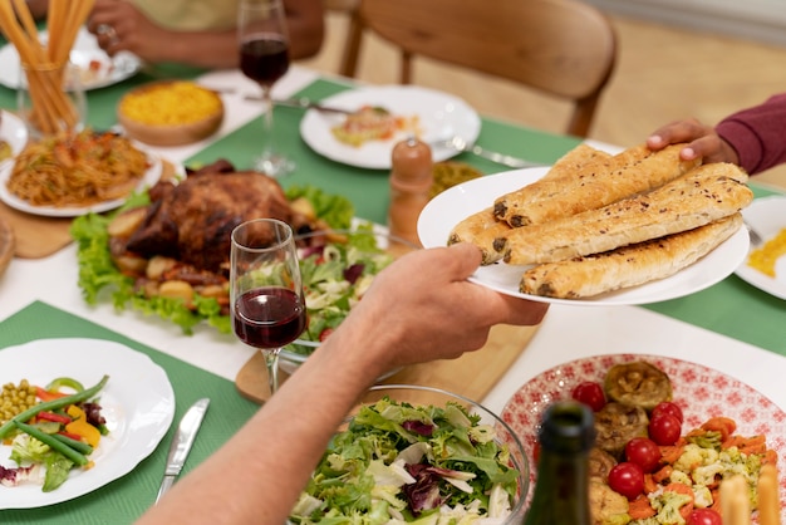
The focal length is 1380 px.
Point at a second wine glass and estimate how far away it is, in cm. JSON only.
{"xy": [266, 289], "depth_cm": 120.2}
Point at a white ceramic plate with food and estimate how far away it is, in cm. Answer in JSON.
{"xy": [511, 275], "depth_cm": 117.9}
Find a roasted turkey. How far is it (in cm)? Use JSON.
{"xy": [206, 216], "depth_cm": 147.1}
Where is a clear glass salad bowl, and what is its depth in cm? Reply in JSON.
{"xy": [338, 280], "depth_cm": 142.7}
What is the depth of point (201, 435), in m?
1.278
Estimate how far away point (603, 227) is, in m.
1.169
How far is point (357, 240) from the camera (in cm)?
149.3
